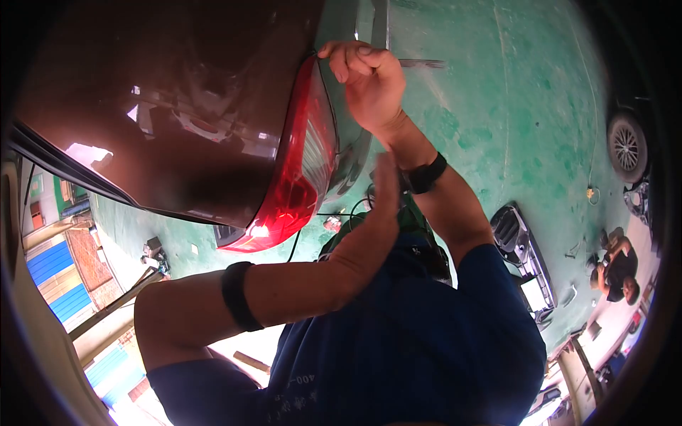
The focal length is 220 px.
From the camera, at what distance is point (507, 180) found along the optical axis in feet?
3.568

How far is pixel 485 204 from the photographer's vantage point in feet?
3.772

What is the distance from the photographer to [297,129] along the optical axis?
0.268 metres

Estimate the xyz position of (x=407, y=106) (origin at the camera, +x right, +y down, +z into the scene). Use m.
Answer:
(0.441, -0.567, 1.150)

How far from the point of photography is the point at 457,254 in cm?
28.3

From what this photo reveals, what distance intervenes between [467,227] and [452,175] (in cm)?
8.0

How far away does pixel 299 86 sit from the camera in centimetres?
24.2

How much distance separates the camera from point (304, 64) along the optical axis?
0.233 metres

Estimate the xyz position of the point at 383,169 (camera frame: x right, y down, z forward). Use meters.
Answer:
(0.054, -0.034, 0.227)

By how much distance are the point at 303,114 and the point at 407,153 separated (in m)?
0.145

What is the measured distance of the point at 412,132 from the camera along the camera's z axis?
251 millimetres

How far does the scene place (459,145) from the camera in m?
1.124

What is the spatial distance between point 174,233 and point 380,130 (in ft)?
8.148

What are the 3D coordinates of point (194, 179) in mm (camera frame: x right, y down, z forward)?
(-141, -23, 189)

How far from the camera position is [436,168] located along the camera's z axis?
266mm

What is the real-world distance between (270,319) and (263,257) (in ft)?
4.993
